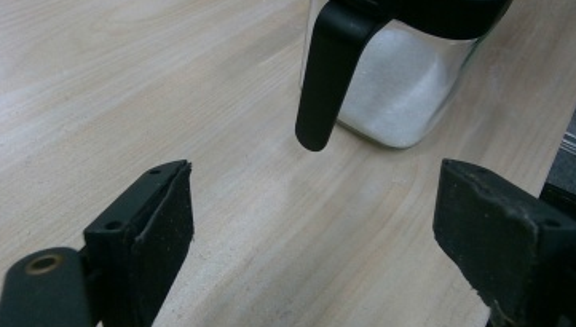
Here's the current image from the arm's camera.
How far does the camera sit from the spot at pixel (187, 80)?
About 19.5 centimeters.
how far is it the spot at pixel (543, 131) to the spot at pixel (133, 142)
About 22.1 centimeters.
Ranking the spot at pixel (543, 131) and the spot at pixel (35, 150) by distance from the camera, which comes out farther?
The spot at pixel (543, 131).
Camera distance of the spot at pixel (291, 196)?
About 15.7 centimeters.
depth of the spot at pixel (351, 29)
About 11.1 centimeters.
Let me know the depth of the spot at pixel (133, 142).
About 16.8 centimeters.
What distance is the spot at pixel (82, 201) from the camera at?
About 14.8 centimeters.
